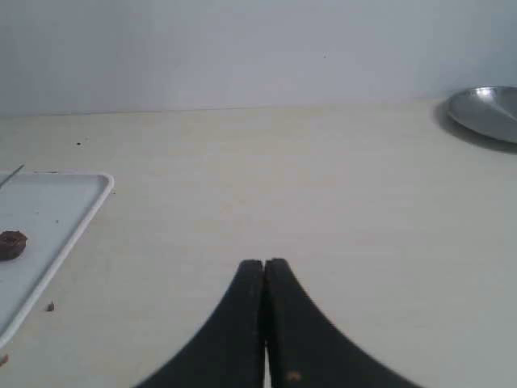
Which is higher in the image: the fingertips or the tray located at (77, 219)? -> The tray located at (77, 219)
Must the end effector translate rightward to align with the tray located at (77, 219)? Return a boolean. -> False
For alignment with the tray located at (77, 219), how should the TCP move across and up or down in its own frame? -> Left by 19.7 cm, down by 12.4 cm
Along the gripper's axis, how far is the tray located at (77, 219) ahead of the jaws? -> 30.1 cm
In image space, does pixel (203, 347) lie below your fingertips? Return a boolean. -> True
